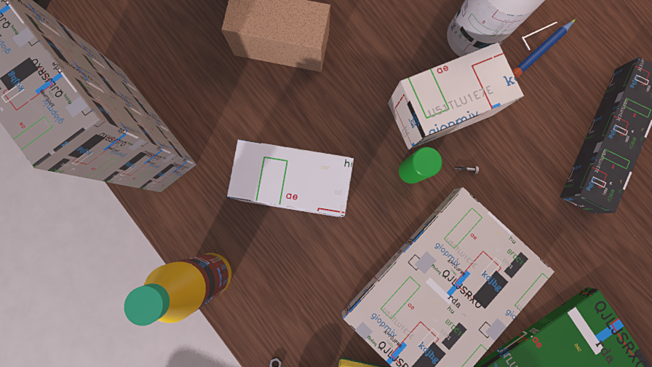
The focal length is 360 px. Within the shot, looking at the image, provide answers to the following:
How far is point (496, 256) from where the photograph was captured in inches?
16.71

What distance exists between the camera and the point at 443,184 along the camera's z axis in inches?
18.19

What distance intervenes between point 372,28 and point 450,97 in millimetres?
162

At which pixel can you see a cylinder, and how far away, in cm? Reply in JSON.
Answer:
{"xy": [420, 165], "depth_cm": 39.1}

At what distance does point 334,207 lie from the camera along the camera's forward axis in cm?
37.6

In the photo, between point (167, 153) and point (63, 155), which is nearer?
point (63, 155)

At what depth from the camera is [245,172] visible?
0.379 metres

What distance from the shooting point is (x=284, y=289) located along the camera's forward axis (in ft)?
1.458

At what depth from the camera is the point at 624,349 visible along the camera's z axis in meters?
0.424

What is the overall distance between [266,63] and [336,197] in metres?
0.220

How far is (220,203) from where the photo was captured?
0.455m

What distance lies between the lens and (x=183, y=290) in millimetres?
311

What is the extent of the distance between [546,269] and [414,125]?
23.3cm

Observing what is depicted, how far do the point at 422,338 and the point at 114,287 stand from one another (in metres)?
1.140

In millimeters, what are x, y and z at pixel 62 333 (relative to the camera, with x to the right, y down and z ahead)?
(-867, 494, 1171)

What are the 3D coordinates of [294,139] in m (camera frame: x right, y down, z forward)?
(-0.041, -0.057, 0.465)

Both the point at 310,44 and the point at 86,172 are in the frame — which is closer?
the point at 86,172

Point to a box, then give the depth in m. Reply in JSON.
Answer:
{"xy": [453, 95], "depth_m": 0.397}
